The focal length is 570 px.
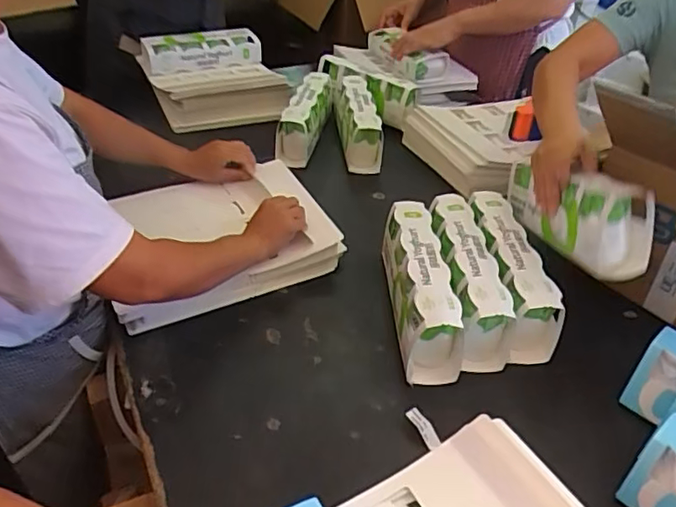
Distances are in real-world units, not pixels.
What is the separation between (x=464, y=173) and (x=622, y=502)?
2.038 feet

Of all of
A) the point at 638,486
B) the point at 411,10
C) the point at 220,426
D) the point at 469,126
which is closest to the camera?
the point at 638,486

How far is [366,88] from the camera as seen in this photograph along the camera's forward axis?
47.29 inches

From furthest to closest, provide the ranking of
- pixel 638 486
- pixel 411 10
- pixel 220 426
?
pixel 411 10 > pixel 220 426 > pixel 638 486

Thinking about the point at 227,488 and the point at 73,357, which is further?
the point at 73,357

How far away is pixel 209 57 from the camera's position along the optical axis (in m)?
1.340

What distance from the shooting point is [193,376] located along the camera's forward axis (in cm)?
70.3

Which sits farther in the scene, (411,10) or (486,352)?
(411,10)

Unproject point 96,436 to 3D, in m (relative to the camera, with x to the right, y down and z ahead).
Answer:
(-0.319, 0.241, 0.752)

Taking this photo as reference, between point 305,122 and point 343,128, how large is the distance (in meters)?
0.097

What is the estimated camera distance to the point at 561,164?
761mm

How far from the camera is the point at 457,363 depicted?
0.725 metres

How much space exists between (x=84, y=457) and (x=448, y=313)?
1.687 feet

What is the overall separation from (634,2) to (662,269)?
0.445 m

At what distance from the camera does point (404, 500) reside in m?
0.475

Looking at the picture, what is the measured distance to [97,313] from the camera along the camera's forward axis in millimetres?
746

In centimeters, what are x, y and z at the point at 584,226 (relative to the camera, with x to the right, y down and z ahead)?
(30.1, -3.3, 70.7)

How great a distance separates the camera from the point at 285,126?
109.1 cm

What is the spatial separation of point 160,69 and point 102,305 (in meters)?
0.762

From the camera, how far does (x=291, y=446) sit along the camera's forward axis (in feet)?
2.097

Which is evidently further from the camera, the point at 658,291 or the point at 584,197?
the point at 658,291

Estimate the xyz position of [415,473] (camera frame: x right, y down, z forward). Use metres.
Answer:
(0.065, 0.186, 0.487)

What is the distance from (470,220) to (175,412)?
48.1 centimetres
